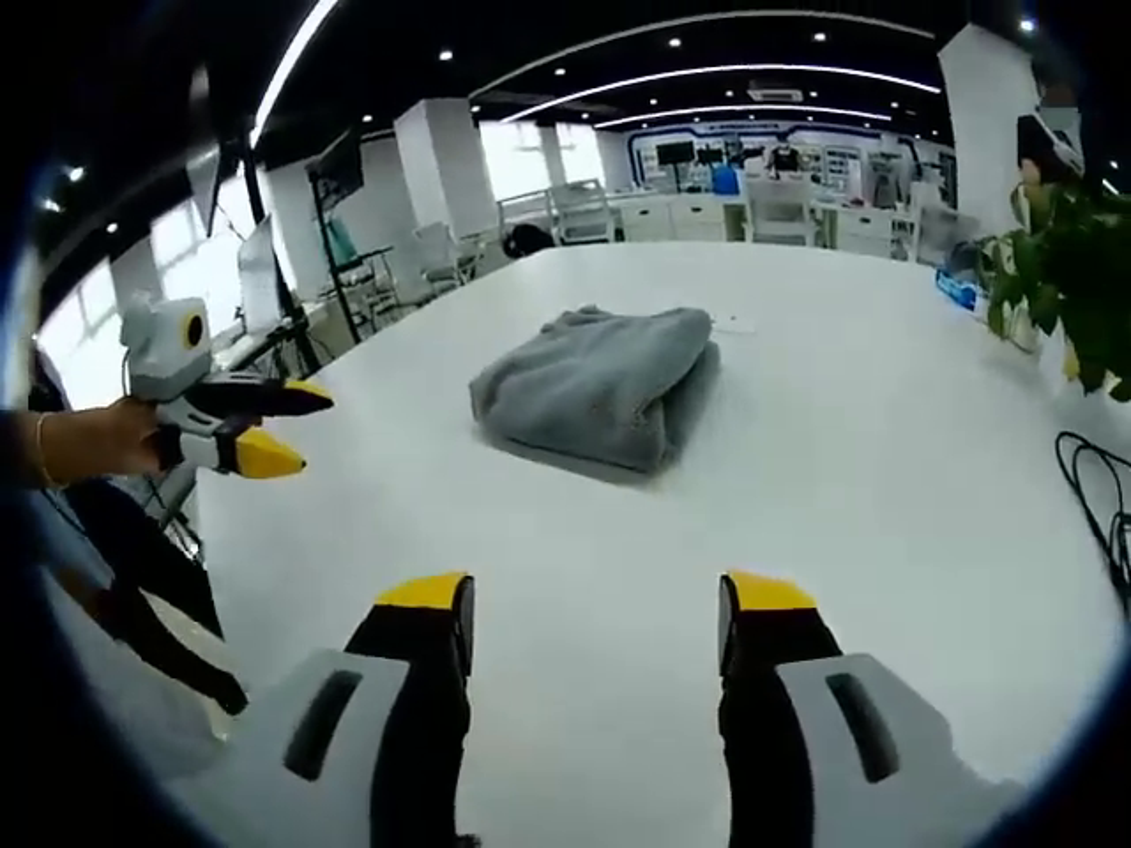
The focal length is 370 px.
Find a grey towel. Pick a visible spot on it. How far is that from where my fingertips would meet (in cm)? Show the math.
Where the fingertips would meet: at (616, 564), depth ≈ 12.8 cm
Grey towel: at (607, 387), depth ≈ 26.8 cm
Forward = object depth - fingertip depth = 26.8 - 12.8 = 14.0 cm
Right of the fingertips ≈ 0.4 cm
Down from the fingertips ≈ -7.3 cm
Straight-line distance = √(forward² + right² + down²) = √(14.0² + 0.4² + (-7.3)²) = 15.8 cm
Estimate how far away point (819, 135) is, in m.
4.110
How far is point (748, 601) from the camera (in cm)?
8.2
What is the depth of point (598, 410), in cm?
26.4
